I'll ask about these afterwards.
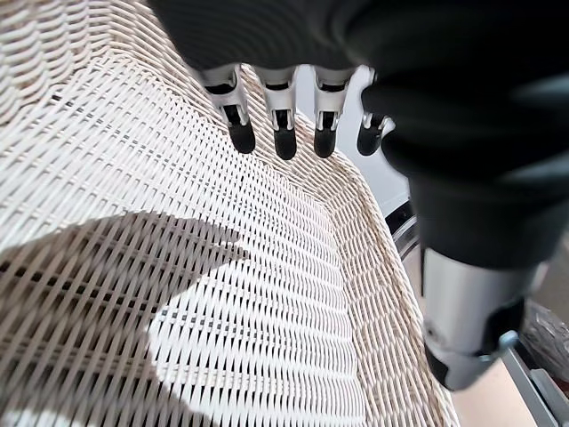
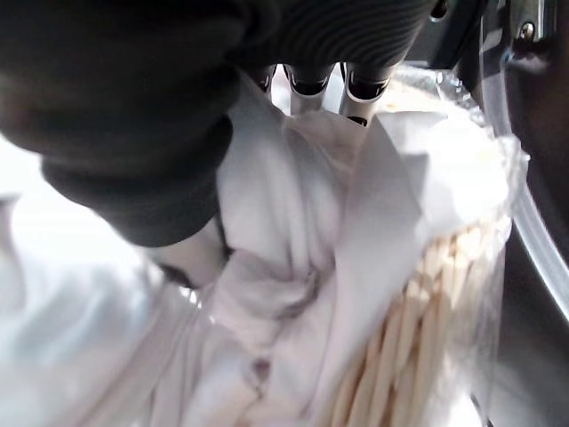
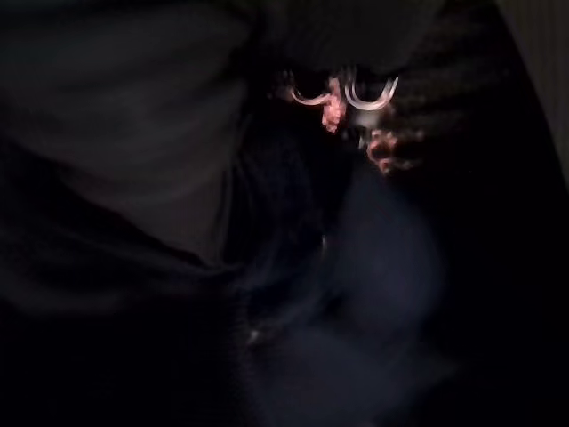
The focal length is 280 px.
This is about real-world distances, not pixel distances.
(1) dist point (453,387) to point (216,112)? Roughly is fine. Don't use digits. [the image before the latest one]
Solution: Fourteen centimetres.
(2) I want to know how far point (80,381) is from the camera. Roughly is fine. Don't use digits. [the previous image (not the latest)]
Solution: Eleven centimetres.
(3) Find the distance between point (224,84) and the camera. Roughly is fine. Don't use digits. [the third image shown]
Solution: Six centimetres.
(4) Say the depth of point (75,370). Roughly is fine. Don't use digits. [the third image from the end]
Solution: Twelve centimetres.
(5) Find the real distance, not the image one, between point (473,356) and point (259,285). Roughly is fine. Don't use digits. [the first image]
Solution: Sixteen centimetres.
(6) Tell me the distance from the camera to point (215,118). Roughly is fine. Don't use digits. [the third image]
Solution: Seven centimetres.
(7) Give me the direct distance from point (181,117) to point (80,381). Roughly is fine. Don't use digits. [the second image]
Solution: Eleven centimetres.
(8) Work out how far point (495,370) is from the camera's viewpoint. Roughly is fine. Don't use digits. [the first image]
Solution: Thirty-seven centimetres.
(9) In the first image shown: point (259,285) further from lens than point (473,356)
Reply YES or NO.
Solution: YES.
